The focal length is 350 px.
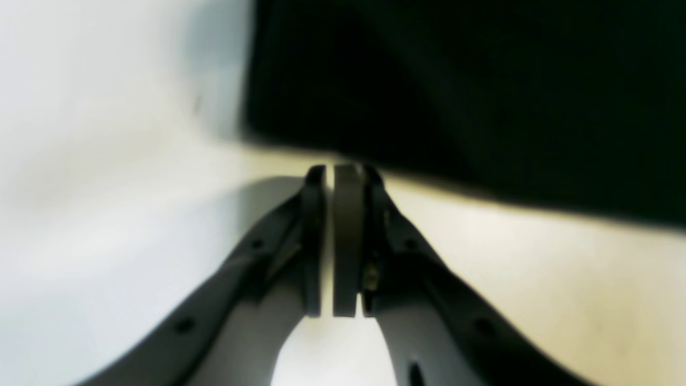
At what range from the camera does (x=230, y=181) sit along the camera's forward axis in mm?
119

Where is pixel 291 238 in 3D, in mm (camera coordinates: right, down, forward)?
(-13, 12, 89)

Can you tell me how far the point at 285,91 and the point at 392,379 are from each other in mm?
108

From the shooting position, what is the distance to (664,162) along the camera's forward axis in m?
0.162

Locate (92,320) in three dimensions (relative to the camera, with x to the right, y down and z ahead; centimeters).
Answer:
(-7.6, 3.8, 10.3)

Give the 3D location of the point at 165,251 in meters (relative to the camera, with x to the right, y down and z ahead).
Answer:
(-0.057, 0.019, 0.111)

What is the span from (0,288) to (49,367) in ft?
0.089

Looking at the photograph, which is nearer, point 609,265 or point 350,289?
point 350,289

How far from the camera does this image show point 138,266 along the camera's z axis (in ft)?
0.357

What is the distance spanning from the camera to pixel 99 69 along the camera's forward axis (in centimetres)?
11.6

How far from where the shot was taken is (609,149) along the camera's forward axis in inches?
6.15

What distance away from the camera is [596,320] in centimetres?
14.2

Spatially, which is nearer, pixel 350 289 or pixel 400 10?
pixel 350 289

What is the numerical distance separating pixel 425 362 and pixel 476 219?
79 millimetres

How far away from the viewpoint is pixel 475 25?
0.150m

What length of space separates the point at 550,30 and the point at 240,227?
0.156 meters

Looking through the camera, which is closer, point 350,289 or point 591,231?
point 350,289

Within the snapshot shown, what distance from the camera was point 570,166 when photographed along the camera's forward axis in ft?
0.493

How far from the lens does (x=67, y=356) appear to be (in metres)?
0.101

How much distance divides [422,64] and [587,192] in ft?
0.292

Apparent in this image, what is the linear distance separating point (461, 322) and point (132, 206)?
103 mm
